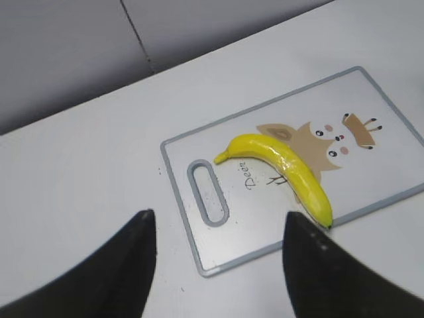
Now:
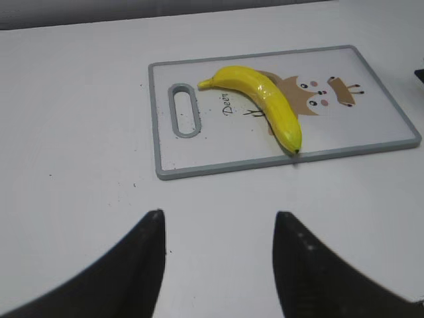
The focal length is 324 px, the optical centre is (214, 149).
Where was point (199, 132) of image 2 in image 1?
[229, 216]
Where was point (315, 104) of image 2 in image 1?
[335, 154]
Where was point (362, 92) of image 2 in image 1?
[380, 127]
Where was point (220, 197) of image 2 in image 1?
[266, 288]
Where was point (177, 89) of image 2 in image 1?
[194, 166]
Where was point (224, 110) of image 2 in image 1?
[247, 184]
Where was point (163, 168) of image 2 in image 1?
[205, 268]
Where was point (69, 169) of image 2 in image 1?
hidden
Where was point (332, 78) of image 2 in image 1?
[347, 116]
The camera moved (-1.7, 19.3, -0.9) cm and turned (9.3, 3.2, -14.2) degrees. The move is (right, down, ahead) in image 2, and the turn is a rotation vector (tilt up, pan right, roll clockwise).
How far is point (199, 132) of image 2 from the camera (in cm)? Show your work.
Match in image 1: (229, 216)
Lens distortion: small
Without the rotation = (229, 216) rotated by (-9.3, -3.2, 14.2) degrees = (187, 272)
Parallax in y = 272 - 132 = 140 px
Pixels from centre = 272 - 149 = 123 px
Depth = (focal length × move down - pixels from centre × move ahead) / parallax = (324 × 19.3 - 123 × (-0.9)) / 140 = (6253.2 - (-110.7)) / 140 = 6363.9 / 140 = 45.5 cm
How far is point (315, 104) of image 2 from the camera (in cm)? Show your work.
Match in image 1: (335, 154)
Lens distortion: small
Without the rotation = (335, 154) rotated by (-9.3, -3.2, 14.2) degrees = (306, 234)
Parallax in y = 234 - 104 = 130 px
Pixels from centre = 234 - 149 = 85 px
Depth = (focal length × move down - pixels from centre × move ahead) / parallax = (324 × 19.3 - 85 × (-0.9)) / 130 = (6253.2 - (-76.5)) / 130 = 6329.7 / 130 = 48.7 cm
